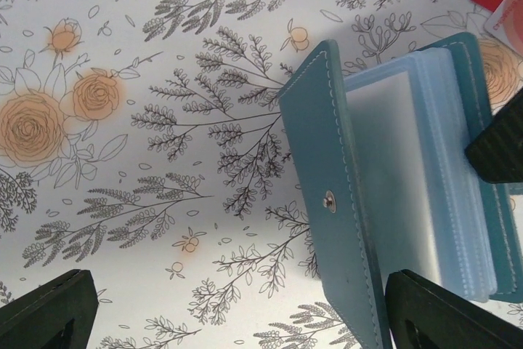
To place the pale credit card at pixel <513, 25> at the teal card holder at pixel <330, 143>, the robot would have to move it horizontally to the left in the image.
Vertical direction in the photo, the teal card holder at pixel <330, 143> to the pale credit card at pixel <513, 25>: up.
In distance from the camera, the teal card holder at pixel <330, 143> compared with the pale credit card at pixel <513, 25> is closer.
